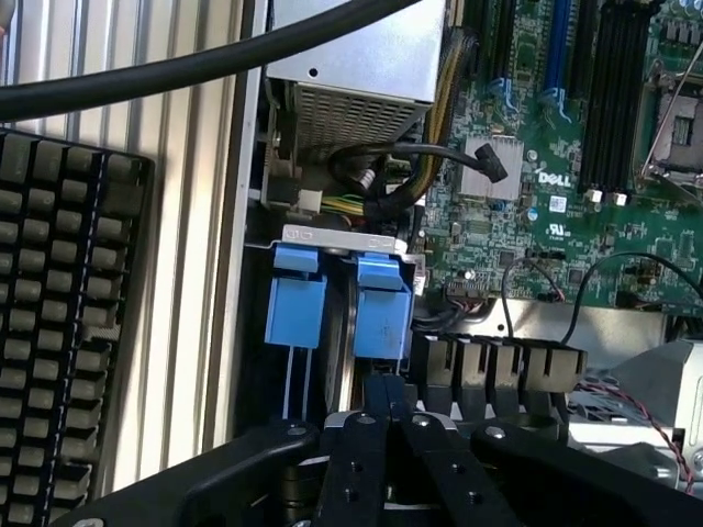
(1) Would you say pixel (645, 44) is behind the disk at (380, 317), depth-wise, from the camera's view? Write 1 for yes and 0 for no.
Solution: 1
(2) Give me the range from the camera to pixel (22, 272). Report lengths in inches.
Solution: 11 inches.
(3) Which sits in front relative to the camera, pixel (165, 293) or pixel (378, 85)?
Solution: Pixel (378, 85).
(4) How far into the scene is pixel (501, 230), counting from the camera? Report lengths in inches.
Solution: 13 inches.
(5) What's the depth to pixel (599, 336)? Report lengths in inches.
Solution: 14 inches.
